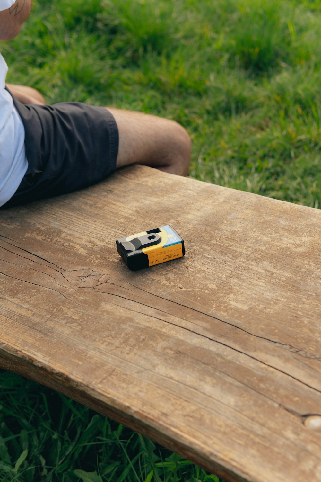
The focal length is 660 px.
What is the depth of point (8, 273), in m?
1.09
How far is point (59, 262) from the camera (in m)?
1.10
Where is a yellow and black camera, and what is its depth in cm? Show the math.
Location: (151, 247)
Edges: (119, 253), (183, 241)
Apparent size = √((183 − 119)² + (253 − 241)²) = 65 px
Physical size ≈ 10.5 cm
Distance from the camera = focal length × physical size ÷ apparent size = 660 × 10.5 ÷ 65 = 106.6 cm
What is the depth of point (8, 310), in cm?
102.0
